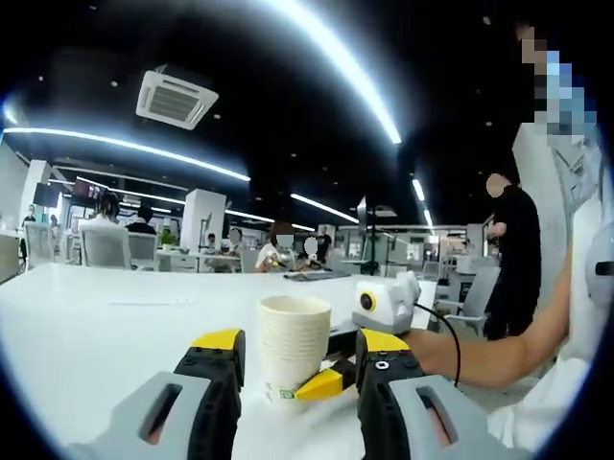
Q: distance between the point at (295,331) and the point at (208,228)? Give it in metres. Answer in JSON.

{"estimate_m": 5.37}

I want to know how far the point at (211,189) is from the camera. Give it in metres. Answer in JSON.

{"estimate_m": 4.89}

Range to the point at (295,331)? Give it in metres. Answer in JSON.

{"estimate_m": 0.15}

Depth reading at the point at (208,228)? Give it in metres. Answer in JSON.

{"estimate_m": 4.88}

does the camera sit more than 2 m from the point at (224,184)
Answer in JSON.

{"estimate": true}

